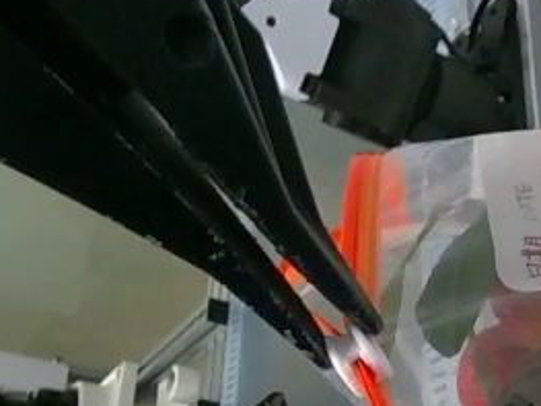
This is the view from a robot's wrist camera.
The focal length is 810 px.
The distance from the camera to point x=521, y=13 comes out to 58.9 cm.
Between point x=85, y=134 and point x=482, y=130, the distance is 44.2 cm.
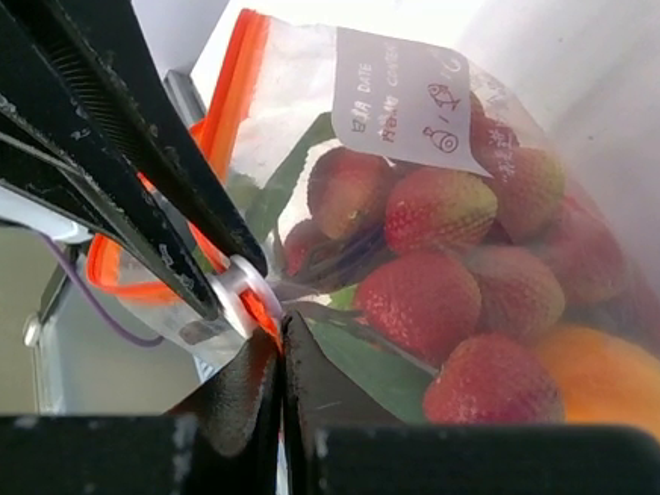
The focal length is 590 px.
The distance from the camera to point x=395, y=471 comes out to 3.3 cm.
Between point x=70, y=476 and point x=317, y=394, the distance is 6.7 cm.
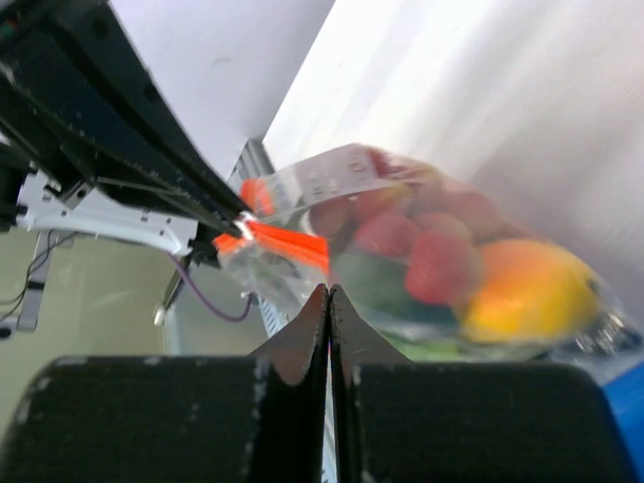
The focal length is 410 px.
The distance from the camera to point x=410, y=304 comes out to 21.5 cm.
Between point x=410, y=304 and point x=295, y=271, the distance is 6.3 cm.
